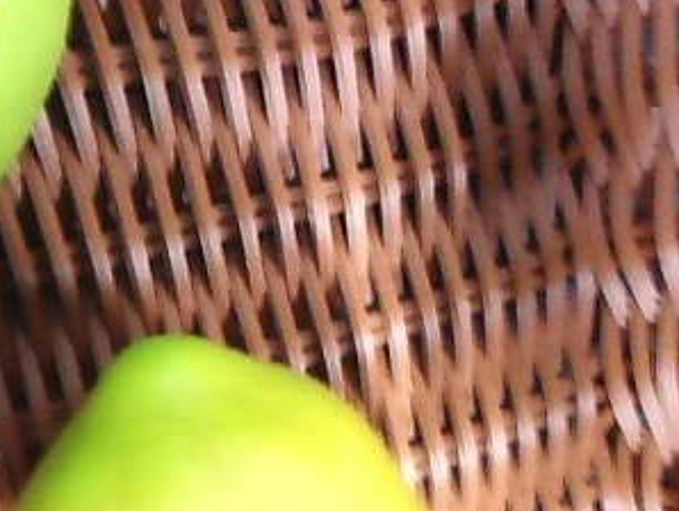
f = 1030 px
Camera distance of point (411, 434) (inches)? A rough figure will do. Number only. 6
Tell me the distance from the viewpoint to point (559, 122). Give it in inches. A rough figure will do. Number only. 6
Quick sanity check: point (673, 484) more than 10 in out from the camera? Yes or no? No.
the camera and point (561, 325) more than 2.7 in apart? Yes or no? Yes.
